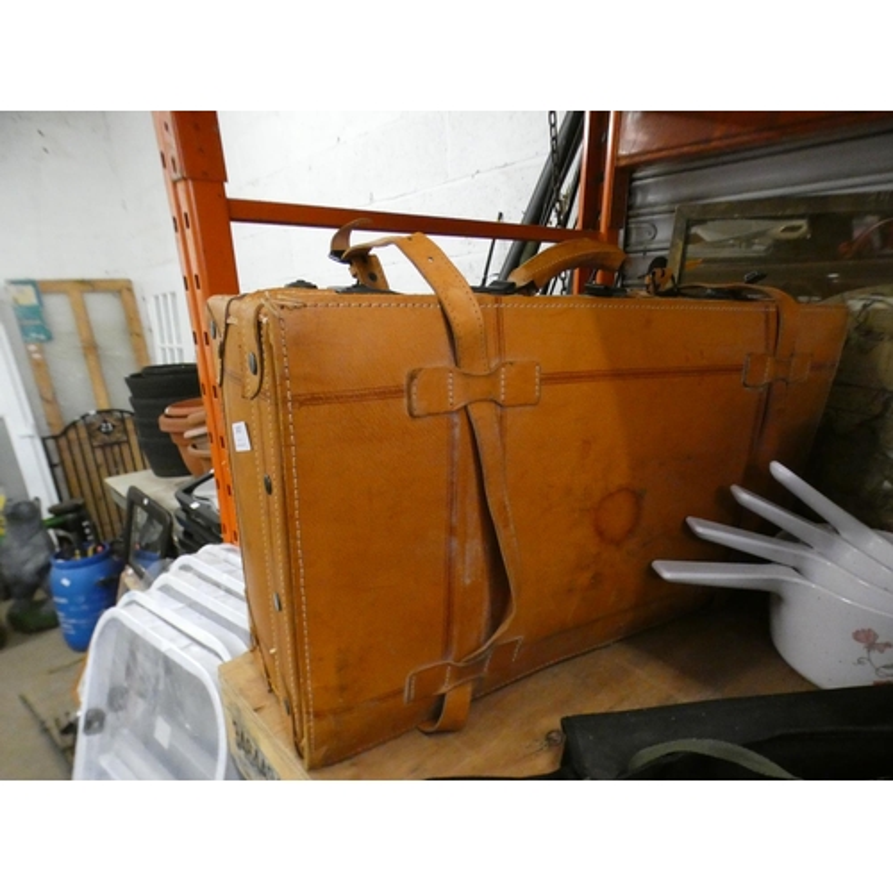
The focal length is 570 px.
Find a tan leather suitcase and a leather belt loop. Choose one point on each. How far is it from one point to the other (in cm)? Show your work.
Tan leather suitcase: pixel (488, 472), depth ≈ 56.0 cm
Leather belt loop: pixel (472, 388), depth ≈ 54.3 cm
Difference in the image plane ≈ 8.2 cm
Depth difference = 56.0 - 54.3 = 1.7 cm
Straight-line distance = sqrt(difference in the image plane^2 + depth difference^2) = sqrt(8.2^2 + 1.7^2) = 8.4 cm
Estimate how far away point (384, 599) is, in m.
0.559
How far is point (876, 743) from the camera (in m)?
0.565
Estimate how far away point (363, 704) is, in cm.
58.2
